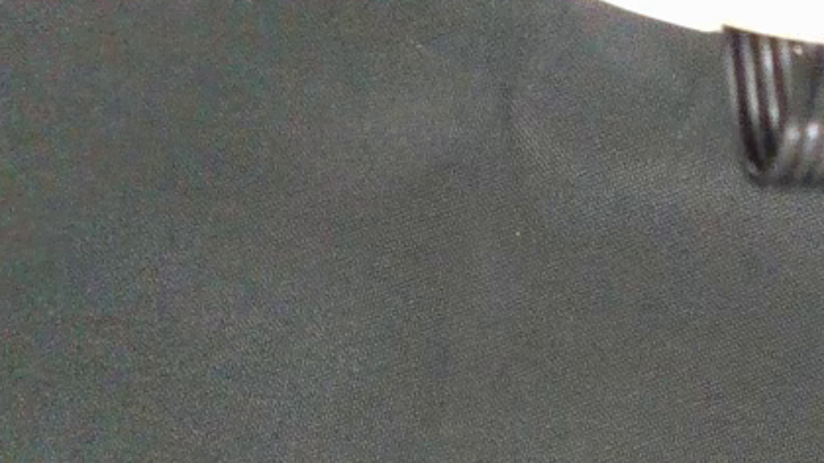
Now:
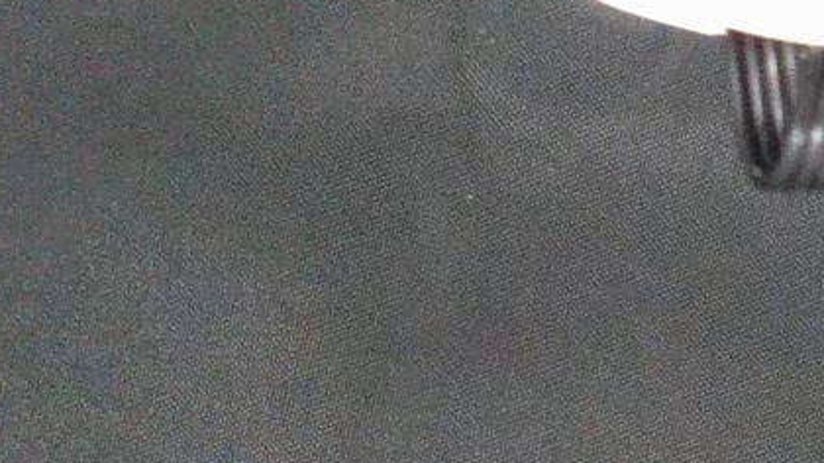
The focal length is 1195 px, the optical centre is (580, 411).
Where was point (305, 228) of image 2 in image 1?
[369, 261]
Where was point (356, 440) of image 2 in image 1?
[413, 453]
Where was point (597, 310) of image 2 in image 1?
[633, 335]
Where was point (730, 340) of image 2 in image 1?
[754, 362]
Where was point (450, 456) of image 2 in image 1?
out of view
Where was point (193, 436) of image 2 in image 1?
[265, 449]
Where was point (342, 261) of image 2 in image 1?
[402, 291]
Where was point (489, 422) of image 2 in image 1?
[534, 437]
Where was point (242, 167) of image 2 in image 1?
[313, 207]
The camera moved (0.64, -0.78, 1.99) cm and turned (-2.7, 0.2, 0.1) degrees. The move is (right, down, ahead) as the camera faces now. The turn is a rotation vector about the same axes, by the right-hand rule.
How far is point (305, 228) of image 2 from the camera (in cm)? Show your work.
In image 1: (369, 261)
Lens distortion: small
Corrected for the turn = (369, 261) rotated by (2.7, -0.2, -0.1) degrees = (363, 204)
Disparity in x = 363 - 305 = 58 px
Pixels from centre = 363 - 580 = -217 px
Depth = (focal length · move right - pixels from centre · move ahead) / disparity = (1195 · 0.64 - (-217) · 1.99) / 58 = (764.8 - (-431.83)) / 58 = 1196.63 / 58 = 20.6 cm
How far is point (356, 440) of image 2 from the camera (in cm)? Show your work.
In image 1: (413, 453)
Lens distortion: small
Corrected for the turn = (413, 453) rotated by (2.7, -0.2, -0.1) degrees = (409, 397)
Disparity in x = 409 - 356 = 53 px
Pixels from centre = 409 - 580 = -171 px
Depth = (focal length · move right - pixels from centre · move ahead) / disparity = (1195 · 0.64 - (-171) · 1.99) / 53 = (764.8 - (-340.29)) / 53 = 1105.09 / 53 = 20.9 cm
